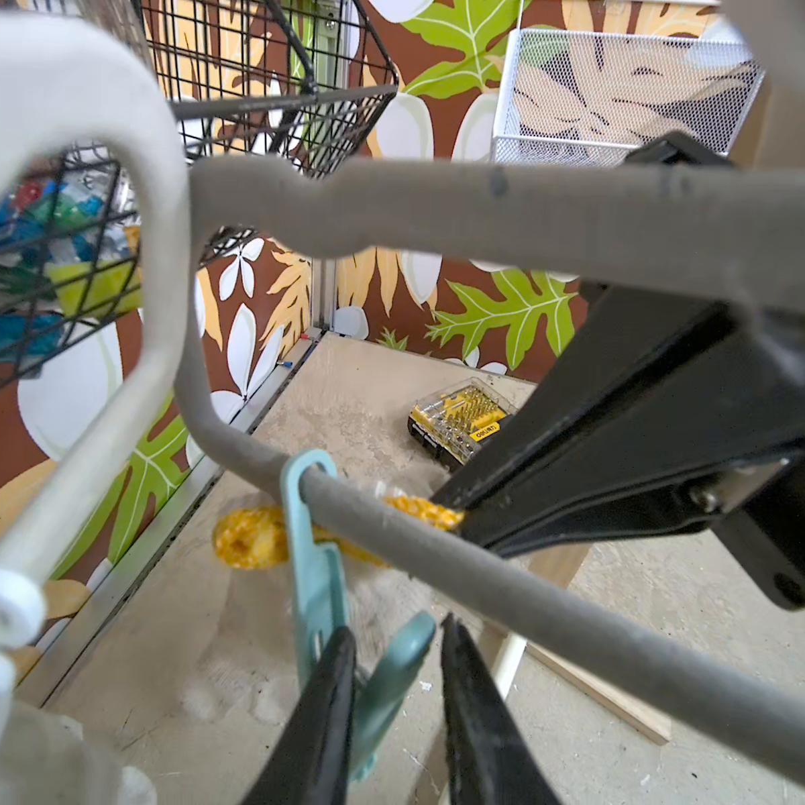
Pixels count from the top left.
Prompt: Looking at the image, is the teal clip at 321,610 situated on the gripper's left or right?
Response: Left.

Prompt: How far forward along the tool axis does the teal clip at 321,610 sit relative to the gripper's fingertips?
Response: 0.7 centimetres.

